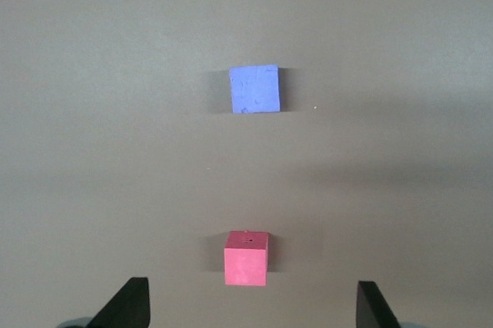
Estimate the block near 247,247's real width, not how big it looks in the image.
6 centimetres.
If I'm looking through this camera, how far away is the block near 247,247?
51 centimetres.
